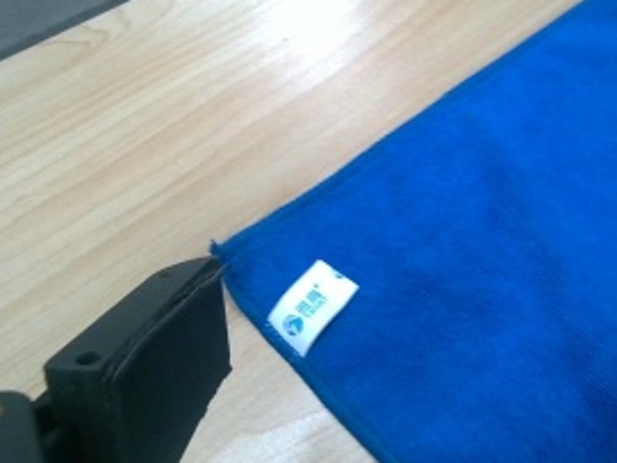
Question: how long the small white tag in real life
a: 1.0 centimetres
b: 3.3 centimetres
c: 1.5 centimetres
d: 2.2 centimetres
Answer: b

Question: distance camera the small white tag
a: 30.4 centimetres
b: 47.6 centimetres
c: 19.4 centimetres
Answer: c

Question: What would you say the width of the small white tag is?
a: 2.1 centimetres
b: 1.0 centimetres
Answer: a

